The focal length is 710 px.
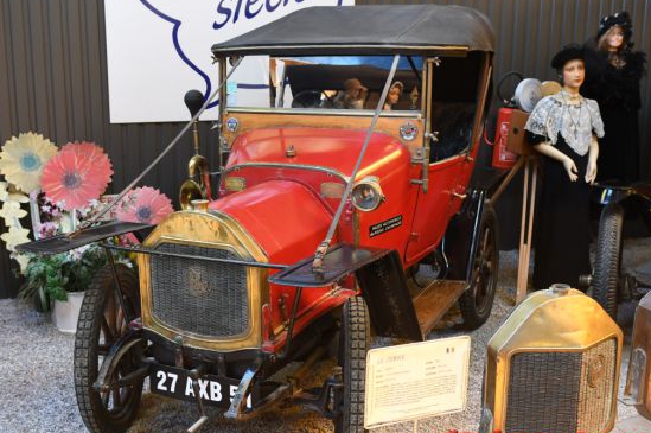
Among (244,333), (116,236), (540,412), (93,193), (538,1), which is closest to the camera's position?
(540,412)

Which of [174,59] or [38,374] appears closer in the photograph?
[38,374]

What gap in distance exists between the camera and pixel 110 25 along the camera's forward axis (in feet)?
16.3

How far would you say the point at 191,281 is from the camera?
9.19ft

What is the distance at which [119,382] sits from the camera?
2884mm

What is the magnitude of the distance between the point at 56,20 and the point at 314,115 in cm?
231

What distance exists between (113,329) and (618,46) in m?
3.82

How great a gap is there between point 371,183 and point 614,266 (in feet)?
5.71

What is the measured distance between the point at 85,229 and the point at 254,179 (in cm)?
81

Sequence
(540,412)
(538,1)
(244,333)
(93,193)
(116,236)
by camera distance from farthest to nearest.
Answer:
(538,1), (93,193), (116,236), (244,333), (540,412)

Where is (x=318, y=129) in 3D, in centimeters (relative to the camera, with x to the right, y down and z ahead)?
(-4, -44, 359)

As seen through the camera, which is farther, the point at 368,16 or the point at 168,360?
the point at 368,16

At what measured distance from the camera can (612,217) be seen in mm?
3900

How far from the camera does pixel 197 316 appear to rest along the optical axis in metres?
2.81

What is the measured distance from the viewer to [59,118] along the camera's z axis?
16.4ft

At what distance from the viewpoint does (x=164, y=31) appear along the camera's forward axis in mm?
5106

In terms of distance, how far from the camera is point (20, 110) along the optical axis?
489cm

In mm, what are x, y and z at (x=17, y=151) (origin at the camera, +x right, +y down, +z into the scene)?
(-2004, -424, 4637)

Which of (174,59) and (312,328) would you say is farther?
(174,59)

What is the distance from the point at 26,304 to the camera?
490cm

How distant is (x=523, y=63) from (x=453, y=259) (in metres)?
2.52

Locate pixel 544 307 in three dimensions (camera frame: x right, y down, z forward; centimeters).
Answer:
(67, 28, 218)

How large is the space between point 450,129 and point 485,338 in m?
1.32
